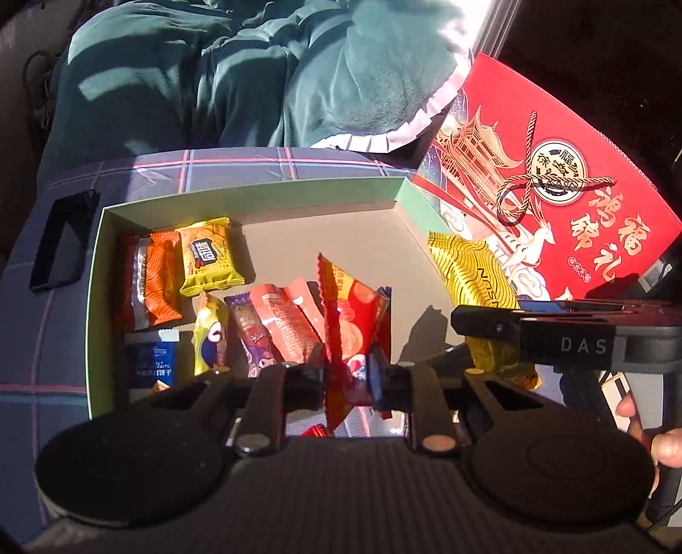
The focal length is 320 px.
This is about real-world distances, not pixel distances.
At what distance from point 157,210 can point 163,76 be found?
1.078 ft

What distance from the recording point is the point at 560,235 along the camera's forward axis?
0.307 metres

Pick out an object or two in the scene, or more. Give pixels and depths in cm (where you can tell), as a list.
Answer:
- red snack packet (351, 324): 14.0 cm
- yellow packet (470, 276)

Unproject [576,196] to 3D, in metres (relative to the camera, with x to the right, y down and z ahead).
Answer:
(0.259, -0.085, 0.278)

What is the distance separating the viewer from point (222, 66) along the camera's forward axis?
462mm

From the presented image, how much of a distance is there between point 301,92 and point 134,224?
1.173 feet

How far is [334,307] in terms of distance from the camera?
142 millimetres

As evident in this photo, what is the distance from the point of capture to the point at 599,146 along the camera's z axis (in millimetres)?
237

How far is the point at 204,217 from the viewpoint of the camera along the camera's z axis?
12.92 inches

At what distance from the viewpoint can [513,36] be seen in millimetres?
413

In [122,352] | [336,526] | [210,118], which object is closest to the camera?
[336,526]

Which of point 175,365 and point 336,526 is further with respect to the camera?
point 175,365

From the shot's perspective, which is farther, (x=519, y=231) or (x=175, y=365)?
(x=519, y=231)

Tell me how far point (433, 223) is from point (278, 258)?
193 mm

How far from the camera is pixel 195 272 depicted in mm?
280

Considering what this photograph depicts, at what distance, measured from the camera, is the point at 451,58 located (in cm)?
38.2

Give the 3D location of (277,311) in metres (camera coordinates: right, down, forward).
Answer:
(-0.061, 0.035, 0.281)

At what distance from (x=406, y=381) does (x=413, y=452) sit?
0.042 meters
